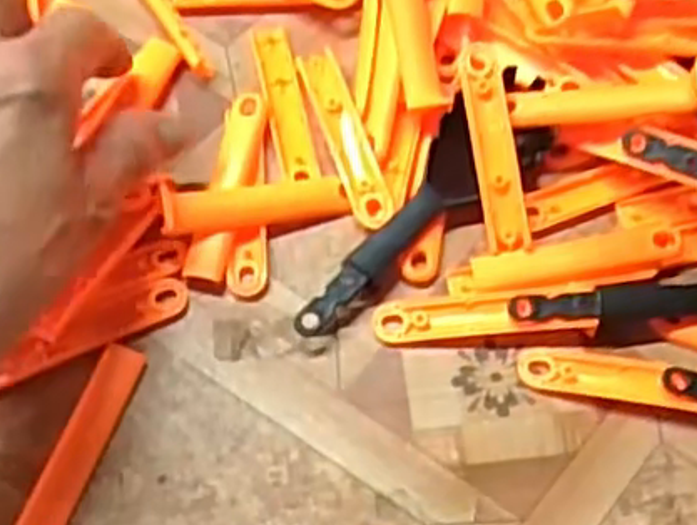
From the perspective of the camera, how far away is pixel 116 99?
14.64 inches

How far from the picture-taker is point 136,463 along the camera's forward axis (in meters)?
0.327

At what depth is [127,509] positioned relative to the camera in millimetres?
321

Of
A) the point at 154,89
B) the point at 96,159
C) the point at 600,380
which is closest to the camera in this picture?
the point at 96,159

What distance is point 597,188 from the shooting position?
37.2 centimetres

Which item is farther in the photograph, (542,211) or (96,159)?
(542,211)

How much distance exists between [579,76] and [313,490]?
17.8cm

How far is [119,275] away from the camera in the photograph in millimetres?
347

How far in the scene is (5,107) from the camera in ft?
0.903

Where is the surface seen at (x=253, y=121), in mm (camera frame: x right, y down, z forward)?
(-35, -52, 373)

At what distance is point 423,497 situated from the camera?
323 millimetres

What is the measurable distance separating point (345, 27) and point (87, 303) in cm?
15.2

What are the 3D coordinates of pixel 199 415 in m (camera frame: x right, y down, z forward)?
(-0.050, 0.051, 0.335)

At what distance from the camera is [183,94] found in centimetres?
38.9

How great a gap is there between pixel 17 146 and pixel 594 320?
19.1 cm

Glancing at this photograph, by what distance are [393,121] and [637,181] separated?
0.093 m

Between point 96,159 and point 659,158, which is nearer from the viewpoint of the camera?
point 96,159

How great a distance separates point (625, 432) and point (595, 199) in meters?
0.087

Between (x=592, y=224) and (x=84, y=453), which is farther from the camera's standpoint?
(x=592, y=224)

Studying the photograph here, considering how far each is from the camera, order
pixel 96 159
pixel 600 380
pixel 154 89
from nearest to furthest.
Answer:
pixel 96 159, pixel 600 380, pixel 154 89

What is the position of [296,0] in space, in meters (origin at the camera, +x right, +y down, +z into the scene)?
(-0.020, -0.103, 0.399)

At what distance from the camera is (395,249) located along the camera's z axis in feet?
1.161

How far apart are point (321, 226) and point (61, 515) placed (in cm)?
13.3
